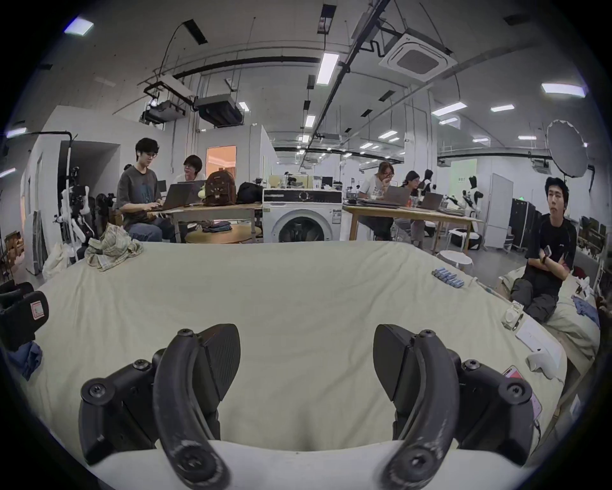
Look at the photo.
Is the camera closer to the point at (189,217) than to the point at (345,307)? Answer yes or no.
no
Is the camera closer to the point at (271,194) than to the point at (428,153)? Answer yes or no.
yes
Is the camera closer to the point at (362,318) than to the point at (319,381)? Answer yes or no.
no
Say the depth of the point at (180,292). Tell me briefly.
In this image, the depth of the point at (180,292) is roughly 43.0 cm.
